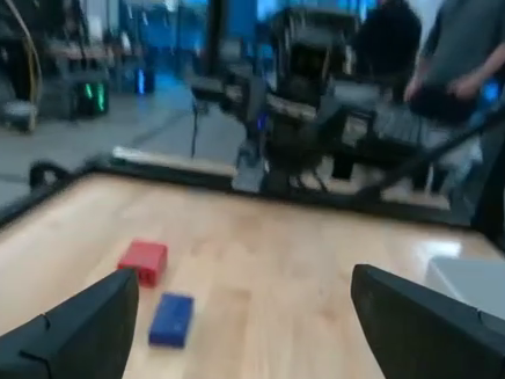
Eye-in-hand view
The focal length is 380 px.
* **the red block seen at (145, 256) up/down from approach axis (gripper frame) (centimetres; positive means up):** -14.1
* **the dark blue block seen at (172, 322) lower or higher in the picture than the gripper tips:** lower
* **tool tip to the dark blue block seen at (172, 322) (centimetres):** 26.5
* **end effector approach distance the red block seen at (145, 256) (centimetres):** 29.5
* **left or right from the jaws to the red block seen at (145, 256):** left
